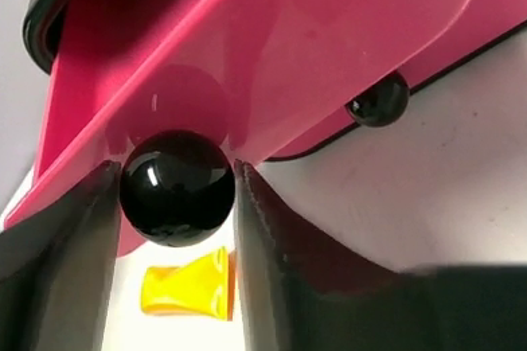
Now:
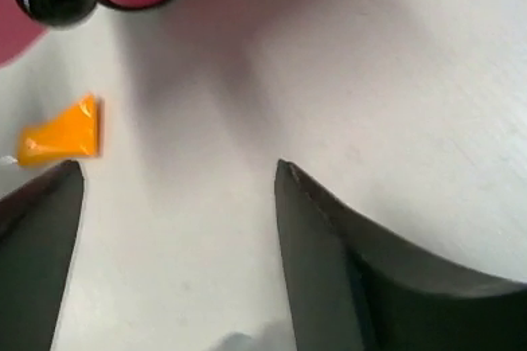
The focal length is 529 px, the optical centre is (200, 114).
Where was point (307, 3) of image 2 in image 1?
[501, 187]
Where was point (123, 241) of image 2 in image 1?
out of view
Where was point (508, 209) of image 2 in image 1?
out of view
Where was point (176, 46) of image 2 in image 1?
[325, 207]
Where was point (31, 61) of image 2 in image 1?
hidden
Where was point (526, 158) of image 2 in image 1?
out of view
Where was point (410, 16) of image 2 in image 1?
out of view
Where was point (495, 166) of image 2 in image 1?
out of view
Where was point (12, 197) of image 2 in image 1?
on the gripper
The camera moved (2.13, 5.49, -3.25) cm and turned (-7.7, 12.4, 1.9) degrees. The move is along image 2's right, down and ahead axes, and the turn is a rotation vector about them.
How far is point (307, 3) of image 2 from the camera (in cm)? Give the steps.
In image 1: (501, 187)
Lens distortion: small
Without the rotation = (501, 187) rotated by (7.7, -12.4, -1.9) degrees = (363, 105)
Shift in y = 105 − 3 = 102 px
Pixels from centre = 105 − 114 = -9 px
Depth = (focal length × move down − pixels from centre × move ahead) ÷ shift = (529 × 5.49 − (-9) × (-3.25)) ÷ 102 = (2904.21 − 29.25) ÷ 102 = 2874.96 ÷ 102 = 28.2 cm
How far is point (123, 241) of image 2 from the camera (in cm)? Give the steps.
In image 1: out of view, so can't triangulate
Depth by eye ≈ 33.0 cm
